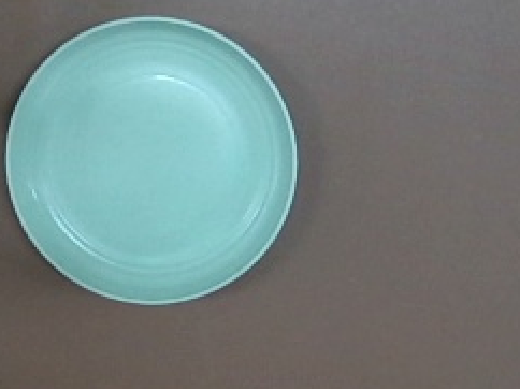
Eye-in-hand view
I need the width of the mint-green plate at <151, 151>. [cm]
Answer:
19.6
